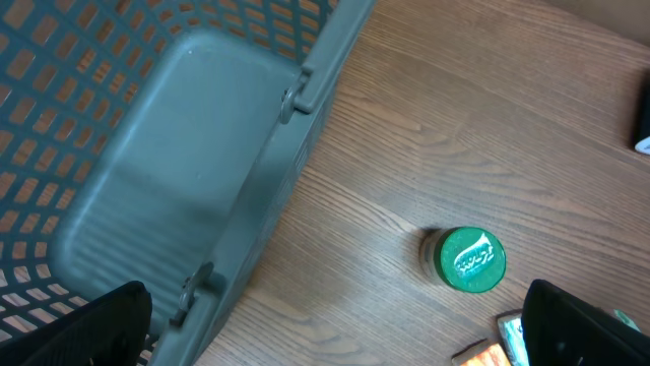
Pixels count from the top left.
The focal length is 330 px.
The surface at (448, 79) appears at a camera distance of 45.1 cm.
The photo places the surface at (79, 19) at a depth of 30.7 cm.
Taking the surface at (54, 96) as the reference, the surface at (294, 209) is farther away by 10.3 cm.
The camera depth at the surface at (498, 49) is 45.7 cm.
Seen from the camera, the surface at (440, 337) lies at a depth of 39.2 cm.
